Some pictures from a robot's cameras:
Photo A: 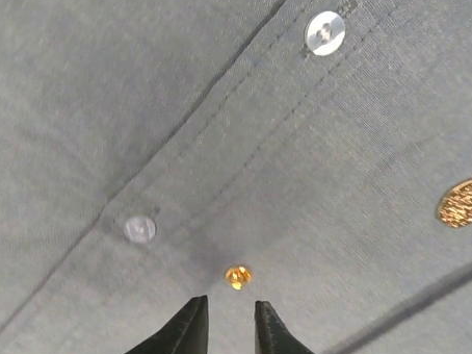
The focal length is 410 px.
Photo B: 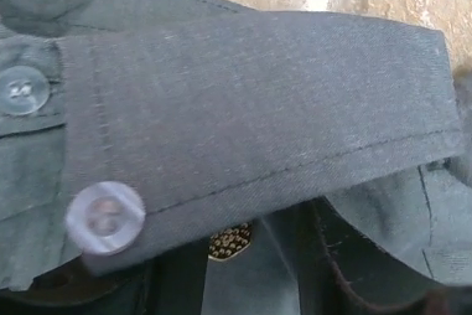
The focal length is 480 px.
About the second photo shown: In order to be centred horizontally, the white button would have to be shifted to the right.
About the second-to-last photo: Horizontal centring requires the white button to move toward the left.
